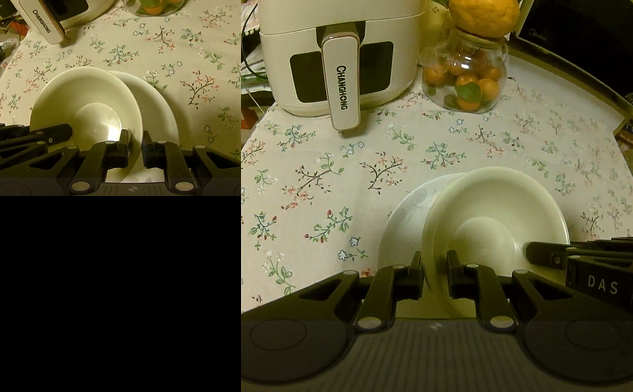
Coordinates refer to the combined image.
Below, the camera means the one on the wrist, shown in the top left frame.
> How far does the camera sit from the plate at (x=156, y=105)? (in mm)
Approx. 179 mm
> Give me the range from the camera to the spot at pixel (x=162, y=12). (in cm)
Approx. 29.9 cm
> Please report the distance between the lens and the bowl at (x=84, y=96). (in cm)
Approx. 17.6 cm
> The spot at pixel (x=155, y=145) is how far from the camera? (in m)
Approx. 0.103 m
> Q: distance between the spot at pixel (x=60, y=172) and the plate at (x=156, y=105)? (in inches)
Approx. 5.2 in
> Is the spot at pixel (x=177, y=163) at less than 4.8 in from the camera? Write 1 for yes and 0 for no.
1
